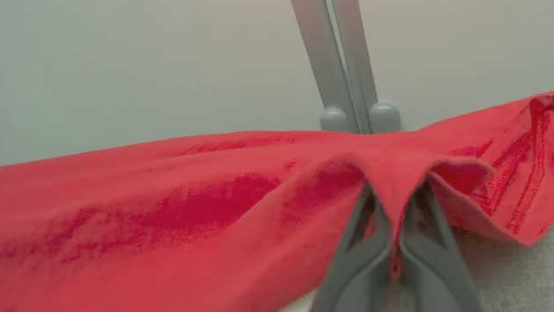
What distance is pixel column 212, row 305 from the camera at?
7.0 inches

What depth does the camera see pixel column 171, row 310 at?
7.5 inches

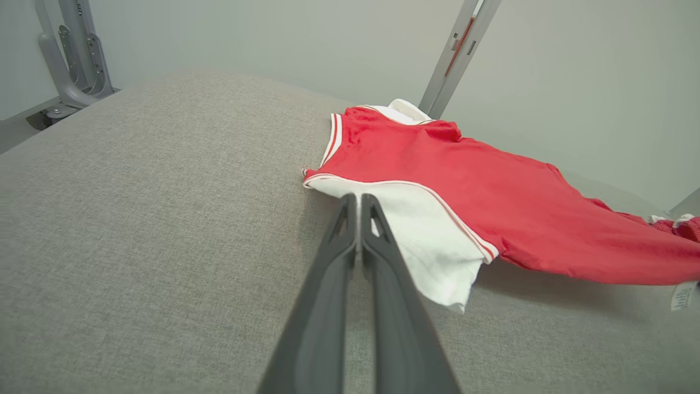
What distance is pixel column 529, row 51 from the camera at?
26.1 inches

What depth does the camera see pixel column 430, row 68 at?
28.2 inches

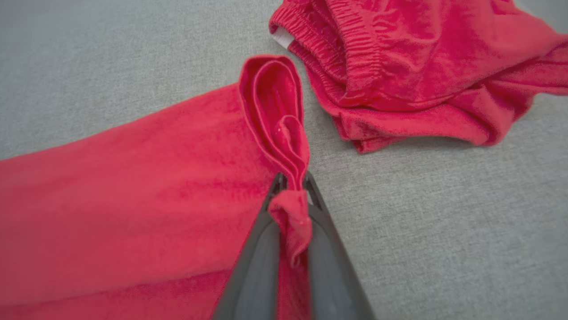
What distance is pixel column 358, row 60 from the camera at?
4.5 inches

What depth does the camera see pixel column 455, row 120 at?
4.7 inches

